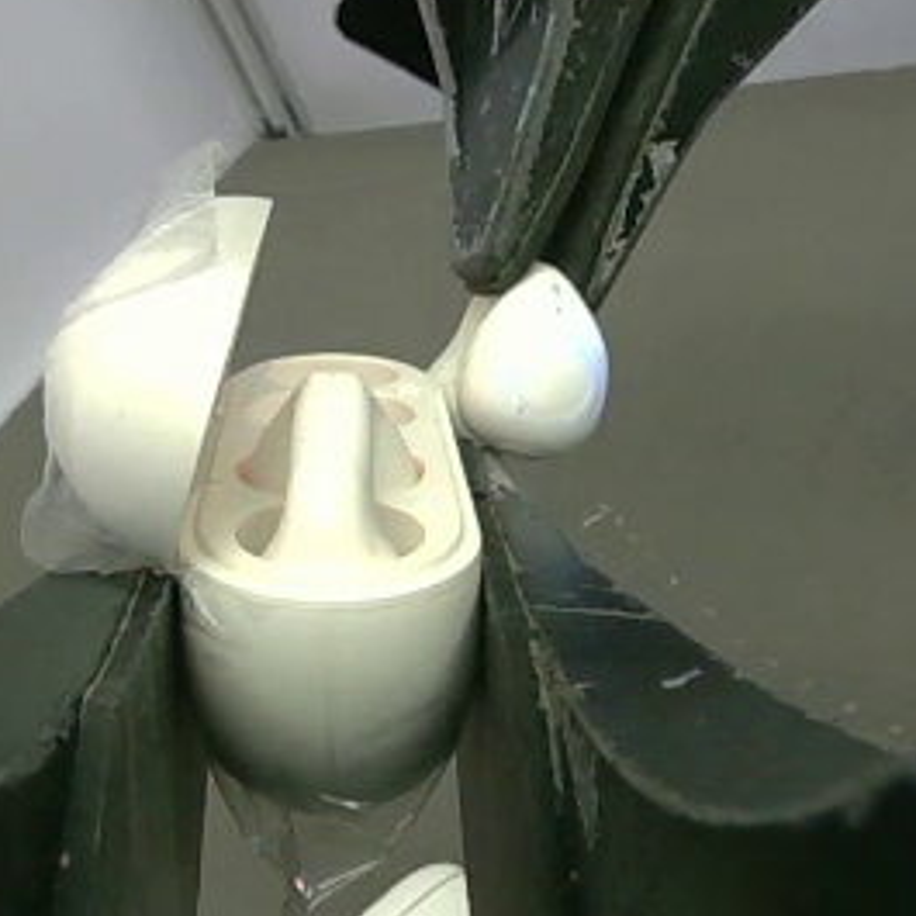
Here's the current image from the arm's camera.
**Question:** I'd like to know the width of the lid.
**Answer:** 0.5 in

